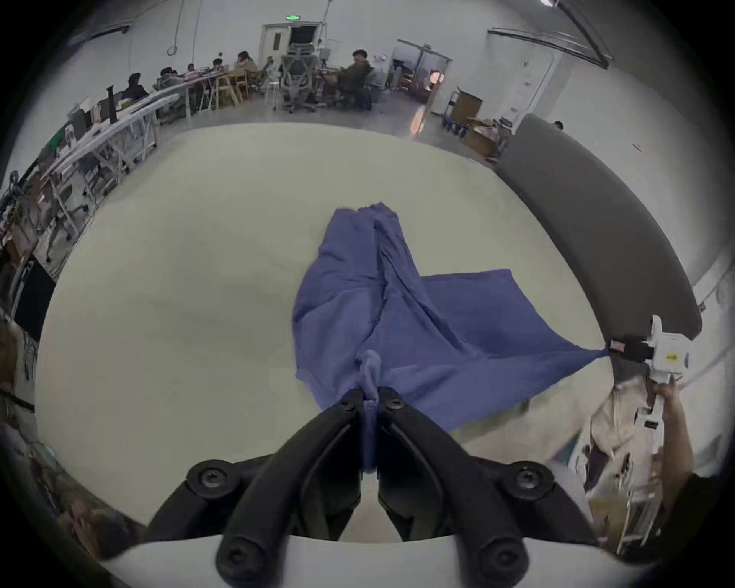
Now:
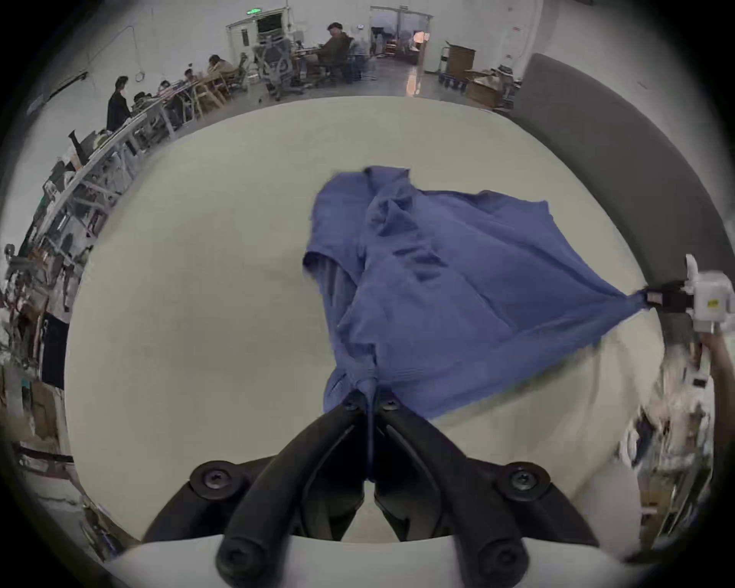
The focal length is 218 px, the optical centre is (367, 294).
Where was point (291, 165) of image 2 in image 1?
[300, 179]
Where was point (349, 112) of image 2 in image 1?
[354, 144]
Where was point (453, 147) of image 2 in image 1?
[432, 189]
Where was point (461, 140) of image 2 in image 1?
[442, 185]
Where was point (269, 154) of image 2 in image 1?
[283, 166]
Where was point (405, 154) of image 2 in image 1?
[391, 189]
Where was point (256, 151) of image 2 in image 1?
[272, 159]
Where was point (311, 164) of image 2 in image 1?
[316, 183]
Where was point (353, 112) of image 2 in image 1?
[358, 145]
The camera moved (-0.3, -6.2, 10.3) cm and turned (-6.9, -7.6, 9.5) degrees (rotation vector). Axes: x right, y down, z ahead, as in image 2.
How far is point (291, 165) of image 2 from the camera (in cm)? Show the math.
In image 1: (300, 179)
Lens distortion: too large to triangulate
Depth by eye ≈ 41.9 cm
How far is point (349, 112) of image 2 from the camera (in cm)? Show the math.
In image 1: (354, 144)
Lens distortion: too large to triangulate
Depth by eye ≈ 59.6 cm
